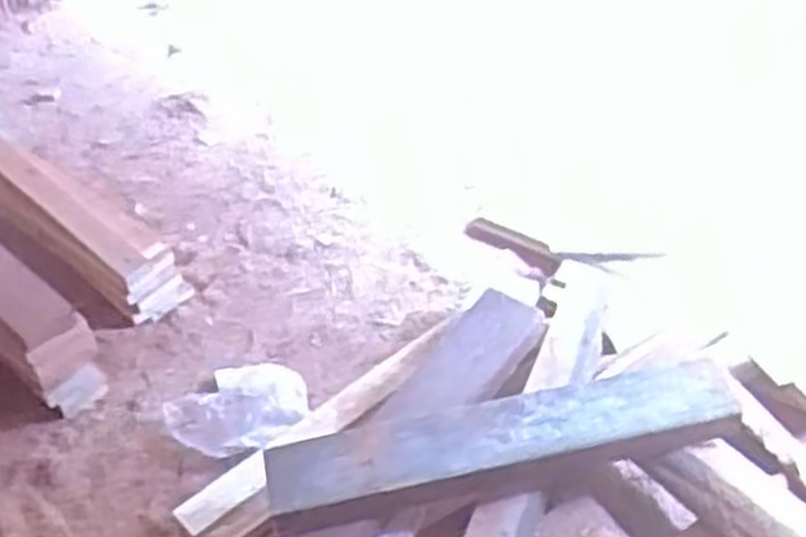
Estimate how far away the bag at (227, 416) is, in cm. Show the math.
Endpoints: (166, 430), (307, 389)
True size ~ 23.3 cm
Apparent size = sqrt((307 - 166)**2 + (430 - 389)**2) = 147 px
Focal length ~ 990 px
Depth = focal length * true size / apparent size = 990 * 23.3 / 147 = 156.9 cm
